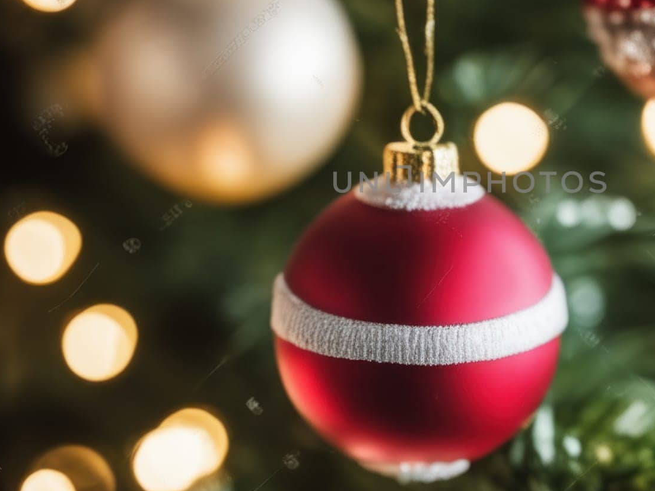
Input: will need to grip the gold ornament cap at pixel [420, 153], how wide is it
Give it in cm.
Output: approximately 1.4 centimeters
Input: Give me the width of the red bauble at pixel [418, 326], please. Give it in cm.
Output: approximately 6.4 centimeters
Input: Can you estimate how far the gold ornament cap at pixel [420, 153] is from the blurred white ornament at pixel [229, 76]? Give it in cm.
Output: approximately 6.8 centimeters
